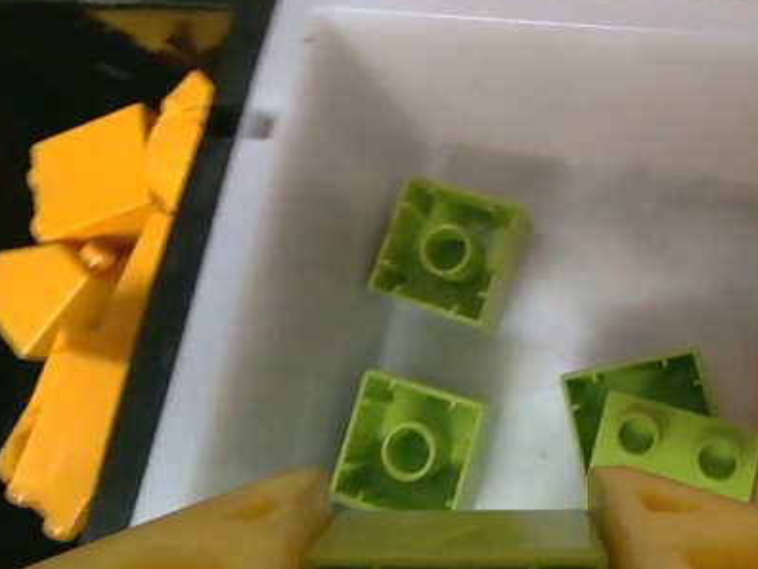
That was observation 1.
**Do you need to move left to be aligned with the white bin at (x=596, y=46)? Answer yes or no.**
no

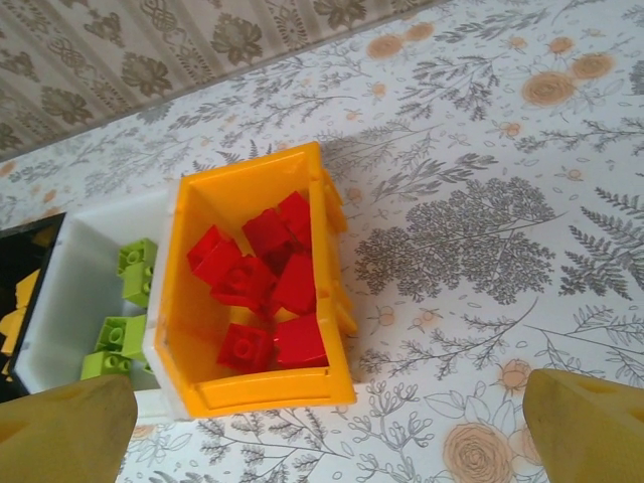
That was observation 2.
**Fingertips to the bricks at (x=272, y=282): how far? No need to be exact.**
about 21 cm

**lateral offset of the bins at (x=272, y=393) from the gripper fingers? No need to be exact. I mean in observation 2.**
left by 3 cm

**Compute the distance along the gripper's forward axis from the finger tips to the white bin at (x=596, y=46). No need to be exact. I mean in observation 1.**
about 7 cm

